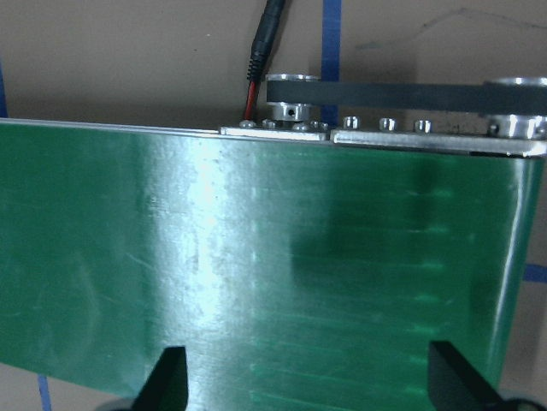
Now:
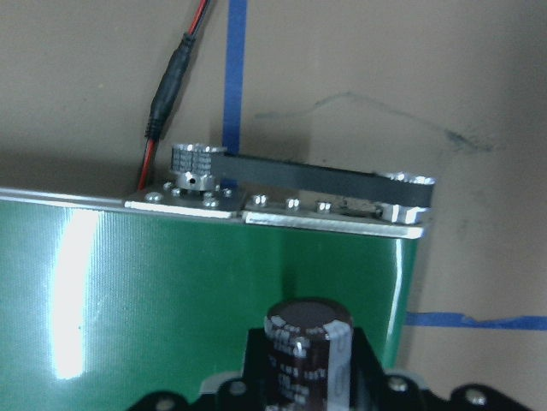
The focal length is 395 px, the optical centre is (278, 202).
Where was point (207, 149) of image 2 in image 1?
[299, 77]
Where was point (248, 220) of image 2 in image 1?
[336, 139]
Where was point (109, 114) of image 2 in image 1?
[216, 61]
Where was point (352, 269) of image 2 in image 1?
[457, 193]
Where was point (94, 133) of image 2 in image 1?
[204, 81]
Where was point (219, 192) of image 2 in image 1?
[315, 123]
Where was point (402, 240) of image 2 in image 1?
[522, 158]
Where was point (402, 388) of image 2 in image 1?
on the gripper
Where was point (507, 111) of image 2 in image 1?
out of view
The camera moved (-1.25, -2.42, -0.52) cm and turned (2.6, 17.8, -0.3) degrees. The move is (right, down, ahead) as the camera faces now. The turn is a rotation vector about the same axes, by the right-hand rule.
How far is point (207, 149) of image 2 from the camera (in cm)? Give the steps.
Same point in image 1: (299, 77)
Lens distortion: small
With the camera's turn undone = (299, 77) rotated by (-2.6, -17.8, 0.3) degrees = (175, 93)
Shift in y = 93 − 149 = -56 px
Pixels from centre = 93 − 202 = -109 px
Depth = (focal length × move down − pixels from centre × move ahead) ÷ shift = (395 × (-2.42) − (-109) × (-0.52)) ÷ (-56) = (-955.9 − 56.68) ÷ (-56) = -1012.58 ÷ (-56) = 18.1 cm
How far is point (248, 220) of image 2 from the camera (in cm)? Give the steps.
Same point in image 1: (336, 139)
Lens distortion: small
With the camera's turn undone = (336, 139) rotated by (-2.6, -17.8, 0.3) degrees = (213, 157)
Shift in y = 157 − 220 = -63 px
Pixels from centre = 157 − 202 = -45 px
Depth = (focal length × move down − pixels from centre × move ahead) ÷ shift = (395 × (-2.42) − (-45) × (-0.52)) ÷ (-63) = (-955.9 − 23.4) ÷ (-63) = -979.3 ÷ (-63) = 15.5 cm
